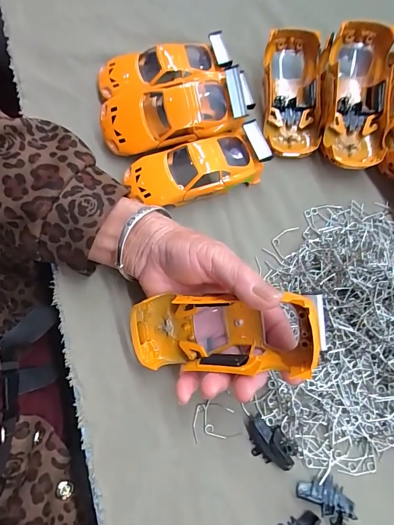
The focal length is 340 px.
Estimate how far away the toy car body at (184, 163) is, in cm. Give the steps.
Endpoints: (129, 191), (256, 155)
Physical span ≈ 12.3 cm
Span in the image = sqrt((256 - 129)^2 + (191 - 155)^2) = 132 px
Distance from the camera = focal length * physical span / span in the image = 340 * 12.3 / 132 = 31.7 cm
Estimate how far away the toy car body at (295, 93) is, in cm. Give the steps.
Endpoints: (292, 28), (291, 157)
Physical span ≈ 13.1 cm
Span in the image = sqrt((292 - 291)^2 + (157 - 28)^2) = 129 px
Distance from the camera = focal length * physical span / span in the image = 340 * 13.1 / 129 = 34.5 cm
